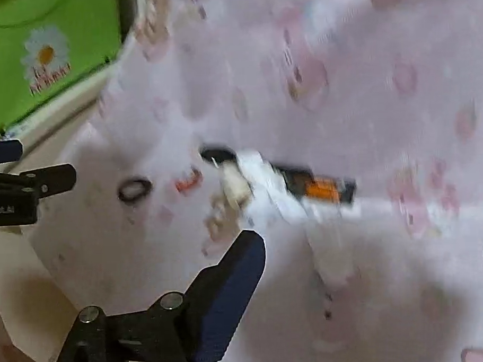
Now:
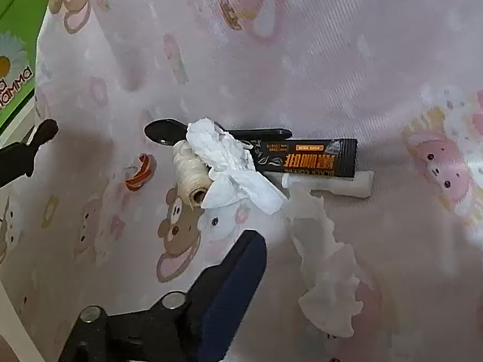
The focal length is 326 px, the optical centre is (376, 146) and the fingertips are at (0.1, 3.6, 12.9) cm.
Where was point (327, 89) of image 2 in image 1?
[342, 147]
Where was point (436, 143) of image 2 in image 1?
[407, 191]
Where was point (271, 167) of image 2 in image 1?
[295, 192]
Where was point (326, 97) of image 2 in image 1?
[340, 152]
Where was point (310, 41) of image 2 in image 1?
[337, 116]
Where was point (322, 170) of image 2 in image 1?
[330, 200]
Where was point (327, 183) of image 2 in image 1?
[333, 208]
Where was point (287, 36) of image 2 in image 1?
[324, 111]
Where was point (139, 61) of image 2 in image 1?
[205, 97]
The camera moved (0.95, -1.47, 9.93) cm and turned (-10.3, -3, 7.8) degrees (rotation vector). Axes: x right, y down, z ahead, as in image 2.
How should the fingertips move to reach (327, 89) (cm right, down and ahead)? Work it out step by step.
Same point in image 1: (342, 147)
Lens distortion: too large to triangulate
Depth by eye ≈ 16.3 cm
Right of the camera = (x - centre x) × depth / focal length = (327 - 376) × 16.3 / 326 = -2.5 cm
Down from the camera = (y - centre y) × depth / focal length = (89 - 146) × 16.3 / 326 = -2.9 cm
Offset = (right, down, depth) - fingertips = (-2.5, -2.9, 16.3) - (0.1, 3.6, 12.9) = (-2.6, -6.5, 3.4) cm
Between the fingers? no
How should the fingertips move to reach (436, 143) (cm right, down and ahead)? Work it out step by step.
Same point in image 1: (407, 191)
Lens distortion: small
Corrected for the turn = (407, 191) rotated by (10.3, 3, -7.8) degrees = (426, 127)
Shift in y = 127 - 143 = -16 px
Pixels from centre = 127 - 146 = -19 px
Depth = (focal length × move down - pixels from centre × move ahead) / shift = (326 × (-1.47) - (-19) × 9.93) / (-16) = (-479.22 - (-188.67)) / (-16) = -290.55 / (-16) = 18.2 cm
Right of the camera = (x - centre x) × depth / focal length = (436 - 376) × 18.2 / 326 = 3.3 cm
Down from the camera = (y - centre y) × depth / focal length = (143 - 146) × 18.2 / 326 = -0.2 cm
Offset = (right, down, depth) - fingertips = (3.3, -0.2, 18.2) - (0.1, 3.6, 12.9) = (3.2, -3.8, 5.3) cm
Between the fingers? no
